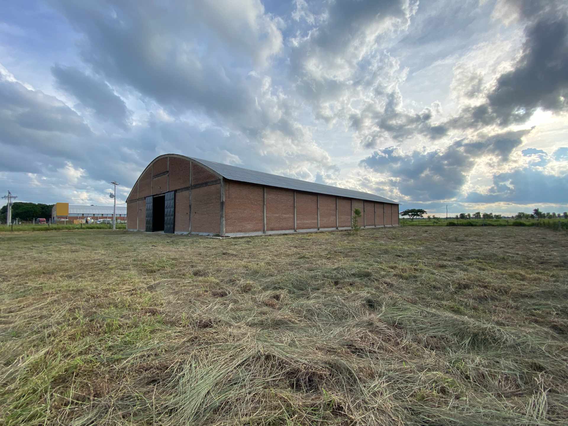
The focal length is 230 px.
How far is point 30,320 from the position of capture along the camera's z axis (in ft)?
9.51

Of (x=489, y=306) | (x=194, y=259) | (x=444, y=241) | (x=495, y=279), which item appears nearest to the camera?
(x=489, y=306)

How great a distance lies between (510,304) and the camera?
139 inches

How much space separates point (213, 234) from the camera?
16.5m

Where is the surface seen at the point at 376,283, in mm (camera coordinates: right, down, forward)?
(1831, 1402, 4621)

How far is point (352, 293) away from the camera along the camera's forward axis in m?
4.04

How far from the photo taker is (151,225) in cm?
2377

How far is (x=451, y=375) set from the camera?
1935 mm

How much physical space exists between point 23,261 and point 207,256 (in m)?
5.19

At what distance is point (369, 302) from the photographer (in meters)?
3.71

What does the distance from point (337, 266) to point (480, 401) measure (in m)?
4.50

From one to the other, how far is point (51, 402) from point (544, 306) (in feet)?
18.8

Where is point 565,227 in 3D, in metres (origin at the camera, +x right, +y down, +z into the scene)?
(29.07, 1.51, 23.98)

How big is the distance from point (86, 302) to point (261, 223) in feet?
48.4

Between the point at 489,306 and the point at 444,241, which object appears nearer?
the point at 489,306

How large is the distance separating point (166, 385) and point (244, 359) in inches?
24.7

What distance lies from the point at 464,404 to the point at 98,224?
50.7 meters

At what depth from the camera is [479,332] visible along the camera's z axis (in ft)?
8.47

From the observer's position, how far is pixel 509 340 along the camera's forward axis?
243cm

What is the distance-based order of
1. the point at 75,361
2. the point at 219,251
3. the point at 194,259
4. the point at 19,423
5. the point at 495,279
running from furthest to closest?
1. the point at 219,251
2. the point at 194,259
3. the point at 495,279
4. the point at 75,361
5. the point at 19,423

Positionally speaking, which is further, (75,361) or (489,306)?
(489,306)

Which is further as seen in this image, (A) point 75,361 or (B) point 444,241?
(B) point 444,241

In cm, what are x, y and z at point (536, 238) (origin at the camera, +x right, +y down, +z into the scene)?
(1680, 170, 1548)
